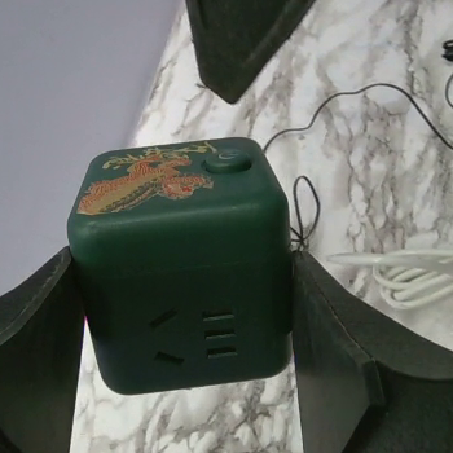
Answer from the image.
Confirm or deny: the dark green cube socket @ (179, 233) is wider than 70 millimetres. Yes or no?
No
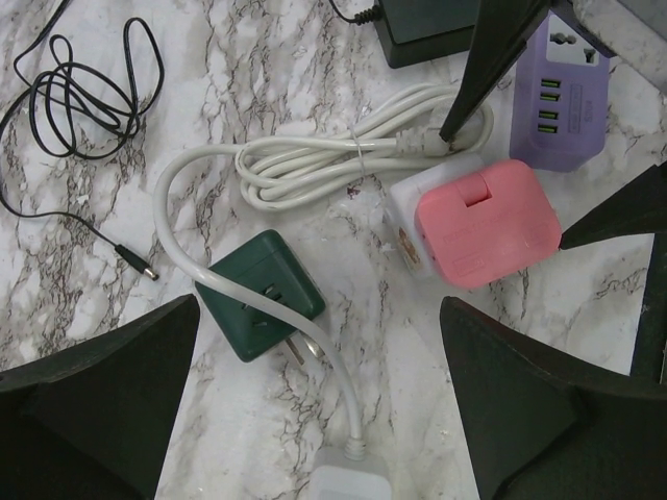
Confirm or deny: the pink adapter @ (487, 224) is wider than 150 millimetres. Yes or no?
No
